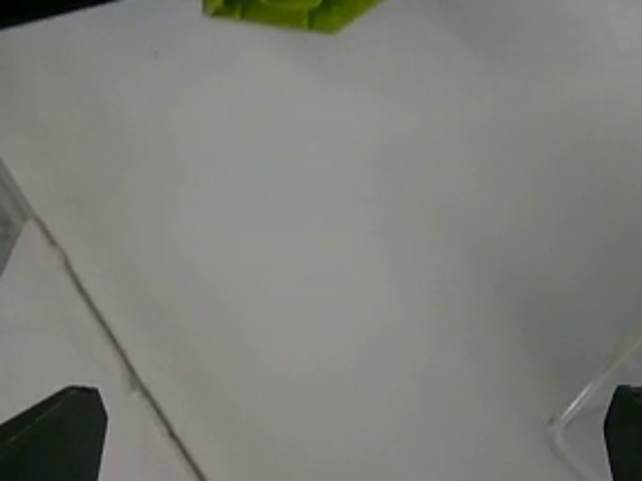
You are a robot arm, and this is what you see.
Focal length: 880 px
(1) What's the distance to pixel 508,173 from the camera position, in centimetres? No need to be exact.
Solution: Roughly 32 centimetres.
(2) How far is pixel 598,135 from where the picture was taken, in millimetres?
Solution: Roughly 296 millimetres.
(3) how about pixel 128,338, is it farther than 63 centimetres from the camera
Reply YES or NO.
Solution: NO.
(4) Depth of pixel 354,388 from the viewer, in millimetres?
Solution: Roughly 368 millimetres.
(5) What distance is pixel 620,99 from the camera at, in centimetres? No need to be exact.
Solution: Roughly 29 centimetres.
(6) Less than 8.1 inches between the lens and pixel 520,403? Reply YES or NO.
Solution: NO.
